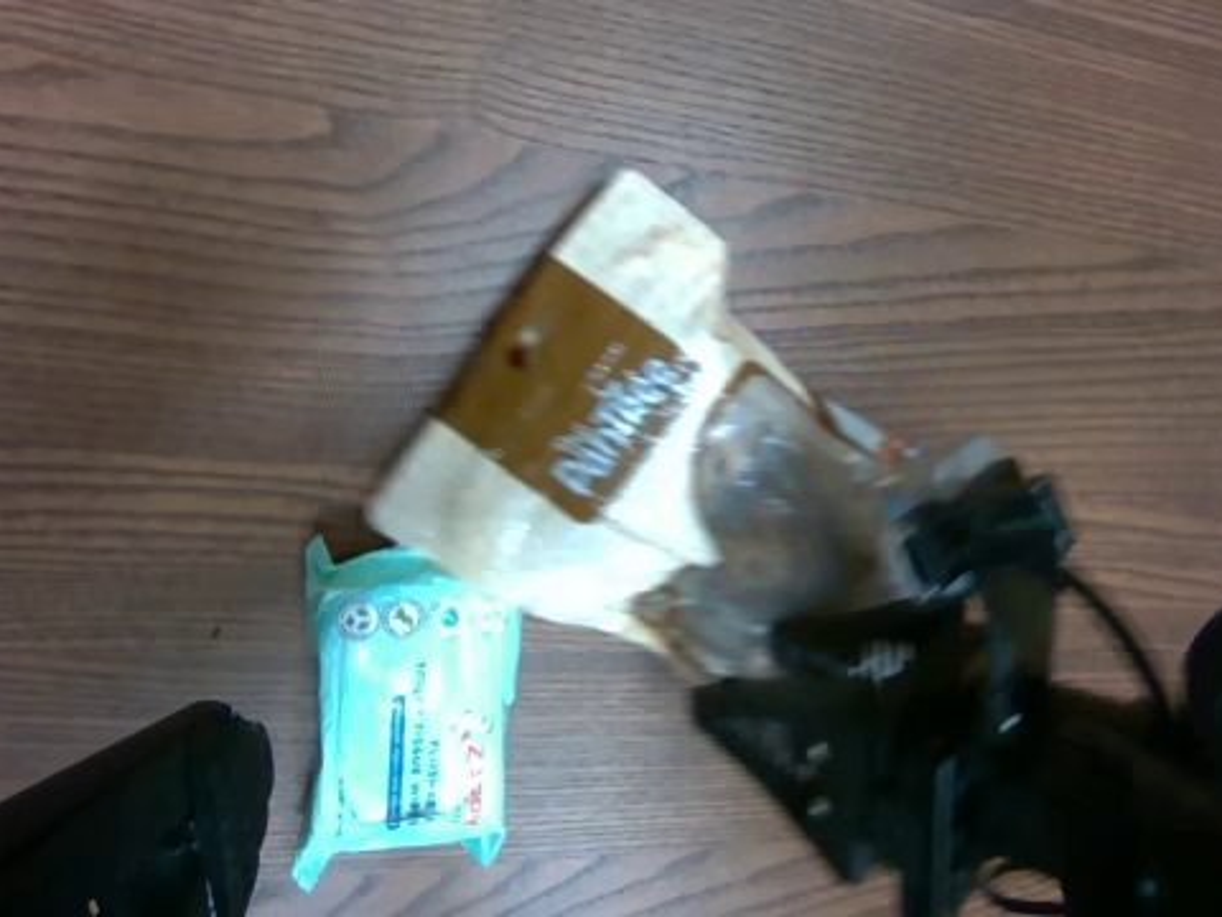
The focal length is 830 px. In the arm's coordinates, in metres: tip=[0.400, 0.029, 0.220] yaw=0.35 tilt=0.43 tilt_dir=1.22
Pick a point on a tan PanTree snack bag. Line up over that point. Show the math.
Tan PanTree snack bag: at (625, 469)
Going straight down, the gripper lands at: (477, 478)
Offset right in the image ≈ 0.053 m
Offset up in the image ≈ 0.002 m
Image right, in the arm's axes = (cos(yaw), sin(yaw)) = (cos(0.35), sin(0.35)) = (0.939, 0.343)
Image up, in the arm's axes = (-sin(yaw), cos(yaw)) = (-0.343, 0.939)
Move = offset right · image right + offset up · image up = 0.053 · (0.939, 0.343) + 0.002 · (-0.343, 0.939) = (0.049, 0.020) m
Goal = tip + move = (0.400, 0.029) + (0.049, 0.020) = (0.449, 0.049) m
Length of the move = √(0.049² + 0.020²) = 0.053 m
Lined up to begin with (within 0.02 m)? 0.053 ≥ 0.02, so no
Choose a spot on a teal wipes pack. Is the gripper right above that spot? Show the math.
Teal wipes pack: at (416, 638)
Going straight down, the gripper lands at: (477, 478)
Offset right in the image ≈ -0.023 m
Offset up in the image ≈ -0.055 m
Image right, in the arm's axes = (cos(yaw), sin(yaw)) = (cos(0.35), sin(0.35)) = (0.939, 0.343)
Image up, in the arm's axes = (-sin(yaw), cos(yaw)) = (-0.343, 0.939)
Move = offset right · image right + offset up · image up = -0.023 · (0.939, 0.343) + (-0.055) · (-0.343, 0.939) = (-0.003, -0.060) m
Goal = tip + move = (0.400, 0.029) + (-0.003, -0.060) = (0.397, -0.031) m
Length of the move = √((-0.003)² + (-0.060)²) = 0.060 m
Lined up (within 0.02 m)? 0.060 ≥ 0.02, so no
